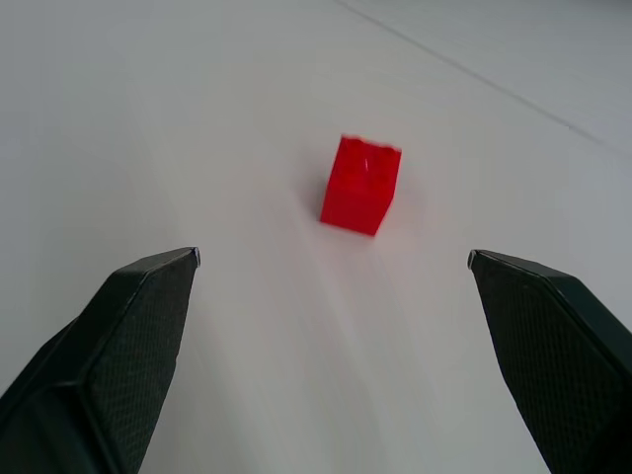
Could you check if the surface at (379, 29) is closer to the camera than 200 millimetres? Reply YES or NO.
NO
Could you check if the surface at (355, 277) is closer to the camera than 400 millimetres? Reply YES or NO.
YES
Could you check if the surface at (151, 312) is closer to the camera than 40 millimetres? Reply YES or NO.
NO
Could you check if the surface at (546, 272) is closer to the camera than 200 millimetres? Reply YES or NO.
YES
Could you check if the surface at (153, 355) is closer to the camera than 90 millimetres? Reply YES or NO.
YES
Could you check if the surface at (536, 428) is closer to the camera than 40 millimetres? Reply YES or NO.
NO
